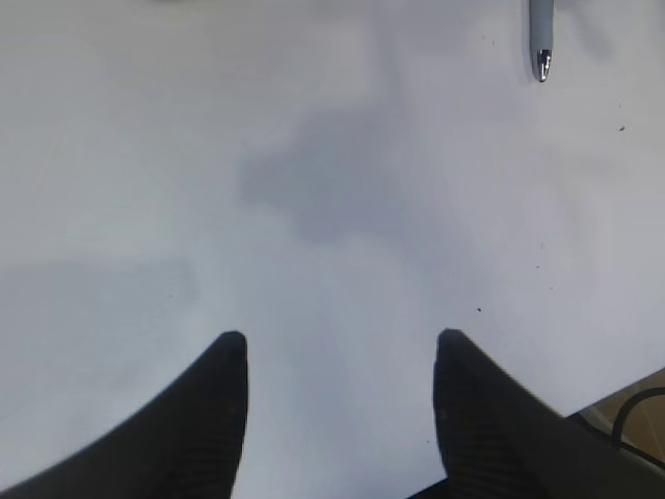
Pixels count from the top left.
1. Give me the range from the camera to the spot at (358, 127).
25.3 centimetres
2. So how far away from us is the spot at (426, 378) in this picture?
24.5 centimetres
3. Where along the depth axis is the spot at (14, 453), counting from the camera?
21.4 centimetres
